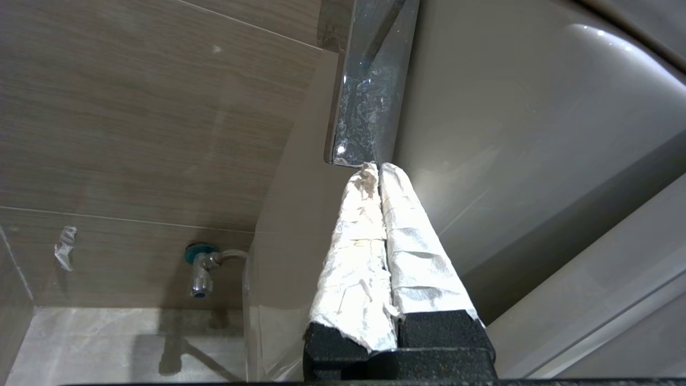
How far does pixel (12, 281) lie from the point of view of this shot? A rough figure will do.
47 cm.

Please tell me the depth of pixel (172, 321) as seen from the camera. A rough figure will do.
65 cm.

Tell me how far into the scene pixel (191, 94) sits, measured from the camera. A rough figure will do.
34 cm.

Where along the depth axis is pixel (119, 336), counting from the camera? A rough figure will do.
60 cm.

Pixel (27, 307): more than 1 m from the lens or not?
No.

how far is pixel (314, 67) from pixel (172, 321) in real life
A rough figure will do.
55 cm.

